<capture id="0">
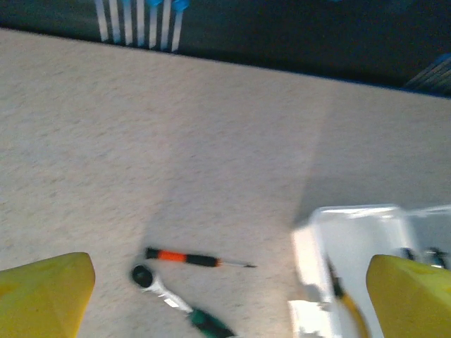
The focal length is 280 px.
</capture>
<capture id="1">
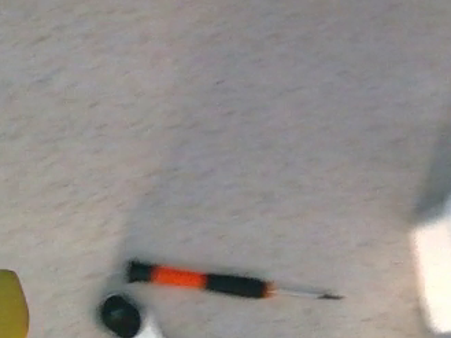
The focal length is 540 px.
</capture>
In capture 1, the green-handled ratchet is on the left.
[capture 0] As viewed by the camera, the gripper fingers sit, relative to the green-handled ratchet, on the right.
